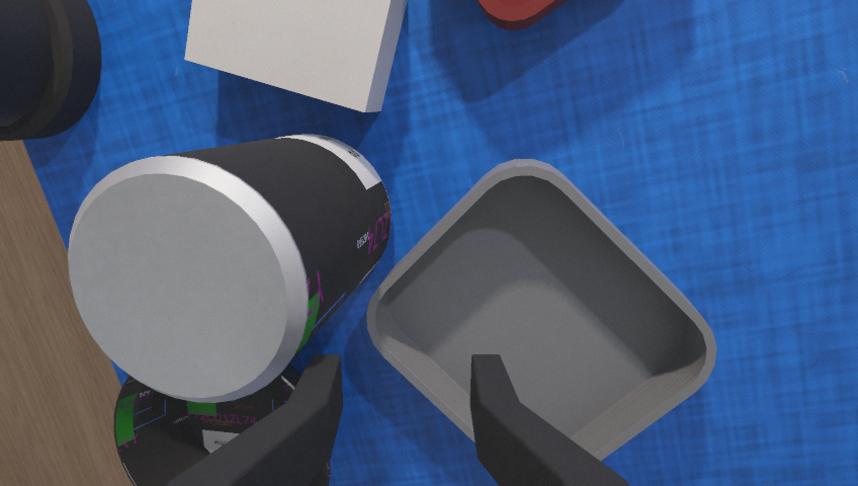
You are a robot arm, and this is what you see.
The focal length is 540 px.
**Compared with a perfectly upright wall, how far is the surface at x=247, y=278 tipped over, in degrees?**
90°

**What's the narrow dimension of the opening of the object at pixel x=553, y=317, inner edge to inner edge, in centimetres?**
10 centimeters

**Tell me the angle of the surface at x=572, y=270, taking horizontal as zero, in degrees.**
0°

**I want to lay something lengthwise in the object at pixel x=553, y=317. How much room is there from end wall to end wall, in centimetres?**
11 centimeters

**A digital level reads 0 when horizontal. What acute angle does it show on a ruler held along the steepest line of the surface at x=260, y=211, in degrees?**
45°

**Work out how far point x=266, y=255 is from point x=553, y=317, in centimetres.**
15 centimeters

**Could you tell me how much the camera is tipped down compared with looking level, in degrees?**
73°

